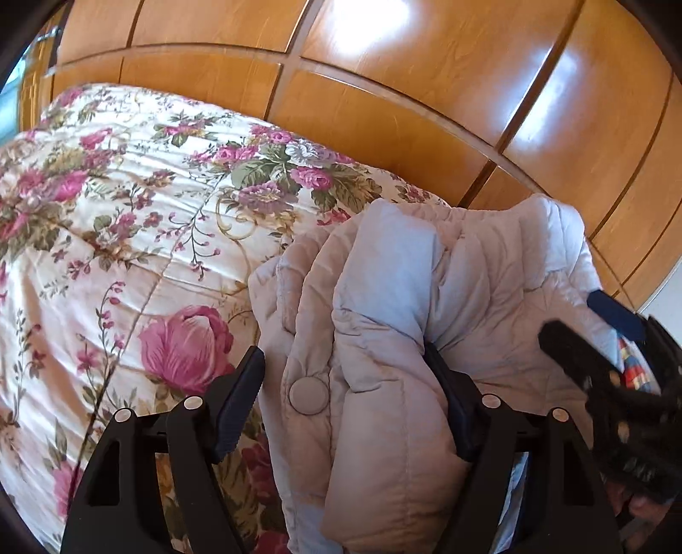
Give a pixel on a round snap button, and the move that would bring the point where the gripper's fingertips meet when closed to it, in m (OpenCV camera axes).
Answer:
[309,395], offset (-0.012, 0.007, -0.037)

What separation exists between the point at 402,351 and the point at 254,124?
38.9cm

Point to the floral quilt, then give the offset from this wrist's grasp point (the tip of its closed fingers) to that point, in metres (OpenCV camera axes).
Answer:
[128,212], offset (-0.184, -0.097, 0.035)

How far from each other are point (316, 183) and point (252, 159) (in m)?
0.086

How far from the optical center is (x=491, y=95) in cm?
30.3

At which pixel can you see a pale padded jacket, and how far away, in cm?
(384, 298), 10.0 cm

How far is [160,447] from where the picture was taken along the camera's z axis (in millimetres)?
56

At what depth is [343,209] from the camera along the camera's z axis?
0.924 feet

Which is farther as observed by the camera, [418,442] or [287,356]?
[287,356]

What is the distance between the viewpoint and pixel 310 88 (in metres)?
0.338

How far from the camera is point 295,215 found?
0.795ft

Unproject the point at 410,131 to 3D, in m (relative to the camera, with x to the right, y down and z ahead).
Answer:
(0.115, -0.256, 0.378)

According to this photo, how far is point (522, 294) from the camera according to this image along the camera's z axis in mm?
118

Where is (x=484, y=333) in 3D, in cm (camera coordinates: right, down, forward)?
(7.0, 2.4, 11.4)

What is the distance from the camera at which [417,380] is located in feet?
0.269

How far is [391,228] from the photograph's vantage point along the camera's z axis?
0.355 ft

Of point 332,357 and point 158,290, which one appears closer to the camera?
point 332,357

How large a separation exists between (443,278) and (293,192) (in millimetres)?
206

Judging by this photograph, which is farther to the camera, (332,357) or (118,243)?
(118,243)

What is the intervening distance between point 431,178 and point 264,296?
40.5 centimetres
